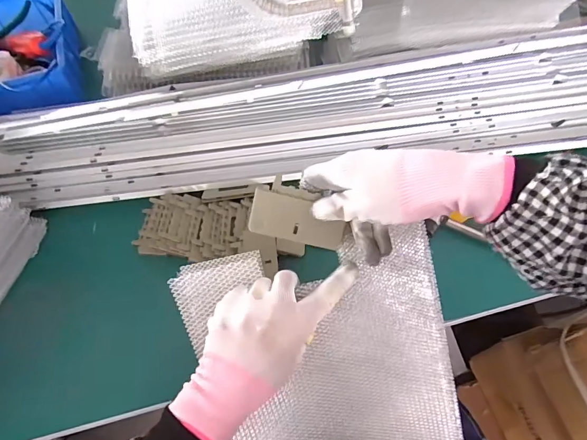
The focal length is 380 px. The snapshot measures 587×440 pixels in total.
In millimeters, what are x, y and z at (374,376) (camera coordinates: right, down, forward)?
(89, 172, 417)

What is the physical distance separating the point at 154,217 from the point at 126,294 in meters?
0.12

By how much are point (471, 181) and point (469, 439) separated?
0.40 meters

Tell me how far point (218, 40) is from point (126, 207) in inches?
10.62

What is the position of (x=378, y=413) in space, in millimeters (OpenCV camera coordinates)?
(96, 221, 431)

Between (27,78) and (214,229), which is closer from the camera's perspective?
(214,229)

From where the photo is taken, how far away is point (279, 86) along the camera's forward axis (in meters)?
0.55

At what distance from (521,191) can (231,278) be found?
0.25m

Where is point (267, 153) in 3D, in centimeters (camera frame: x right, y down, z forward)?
(-3.9, -10.1, 57.7)

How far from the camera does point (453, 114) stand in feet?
1.82

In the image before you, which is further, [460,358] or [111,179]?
[460,358]

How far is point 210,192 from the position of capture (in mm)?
539

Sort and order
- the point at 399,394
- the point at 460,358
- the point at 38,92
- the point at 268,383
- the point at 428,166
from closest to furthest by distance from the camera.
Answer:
the point at 428,166
the point at 268,383
the point at 399,394
the point at 38,92
the point at 460,358

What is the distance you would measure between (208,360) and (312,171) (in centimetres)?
18.8

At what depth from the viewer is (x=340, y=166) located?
0.31m

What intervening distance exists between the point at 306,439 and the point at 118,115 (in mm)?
495

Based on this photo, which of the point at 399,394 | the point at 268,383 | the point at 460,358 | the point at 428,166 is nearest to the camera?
the point at 428,166

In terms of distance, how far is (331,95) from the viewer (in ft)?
1.88

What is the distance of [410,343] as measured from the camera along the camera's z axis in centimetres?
40.2

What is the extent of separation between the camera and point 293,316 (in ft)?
1.09

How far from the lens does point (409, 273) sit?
1.244 ft

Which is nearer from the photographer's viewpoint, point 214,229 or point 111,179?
point 214,229

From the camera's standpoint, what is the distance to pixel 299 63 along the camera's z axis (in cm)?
64.3
